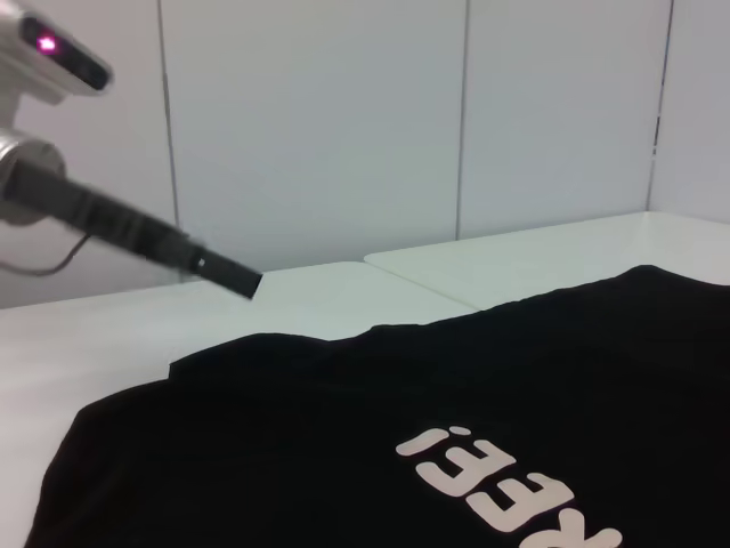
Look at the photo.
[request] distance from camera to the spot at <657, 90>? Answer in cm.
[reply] 113.2 cm
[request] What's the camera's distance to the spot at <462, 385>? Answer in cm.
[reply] 51.1 cm
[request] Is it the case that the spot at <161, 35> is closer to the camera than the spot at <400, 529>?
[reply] No
